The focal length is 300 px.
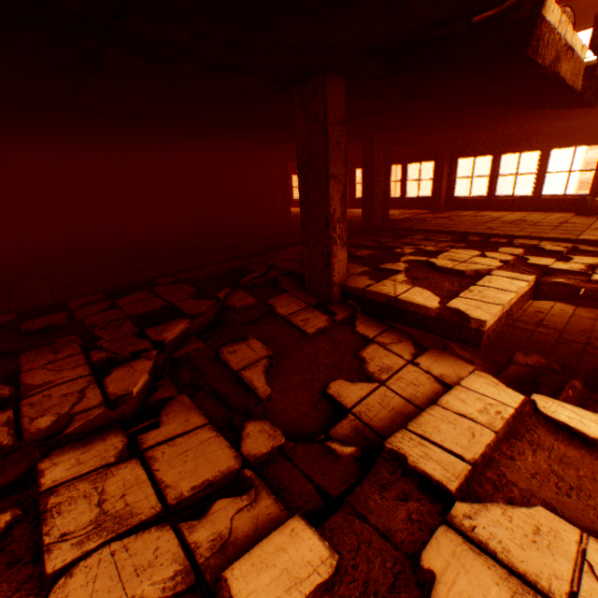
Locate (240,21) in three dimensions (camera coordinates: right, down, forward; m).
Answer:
(-0.48, -2.29, 2.47)

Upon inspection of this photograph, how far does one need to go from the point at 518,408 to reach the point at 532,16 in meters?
3.30

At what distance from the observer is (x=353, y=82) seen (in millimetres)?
4105

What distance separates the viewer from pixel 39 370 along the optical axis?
2939mm

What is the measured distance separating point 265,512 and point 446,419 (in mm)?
1680

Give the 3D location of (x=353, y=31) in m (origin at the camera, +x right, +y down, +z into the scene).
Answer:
(0.51, -2.48, 2.77)

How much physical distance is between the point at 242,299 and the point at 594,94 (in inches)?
242

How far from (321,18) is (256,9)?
21.7 inches

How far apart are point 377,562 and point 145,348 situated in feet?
9.04

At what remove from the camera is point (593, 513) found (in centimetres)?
186

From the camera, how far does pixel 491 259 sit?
5.40 m

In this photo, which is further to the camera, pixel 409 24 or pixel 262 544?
pixel 409 24

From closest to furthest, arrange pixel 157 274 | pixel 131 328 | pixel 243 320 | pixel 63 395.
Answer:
1. pixel 63 395
2. pixel 131 328
3. pixel 243 320
4. pixel 157 274

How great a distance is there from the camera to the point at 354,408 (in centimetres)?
289

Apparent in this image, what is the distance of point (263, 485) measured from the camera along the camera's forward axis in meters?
1.93

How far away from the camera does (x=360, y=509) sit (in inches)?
71.4

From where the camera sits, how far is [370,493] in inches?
75.5

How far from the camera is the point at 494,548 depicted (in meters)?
1.54

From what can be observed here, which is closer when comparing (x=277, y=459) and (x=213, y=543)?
(x=213, y=543)

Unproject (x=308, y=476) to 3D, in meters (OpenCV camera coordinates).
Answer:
(0.07, 1.24, 2.09)

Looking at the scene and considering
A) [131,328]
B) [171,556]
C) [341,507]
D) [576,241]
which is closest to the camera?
[171,556]

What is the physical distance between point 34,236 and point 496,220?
13042mm

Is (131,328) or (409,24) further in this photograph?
(131,328)
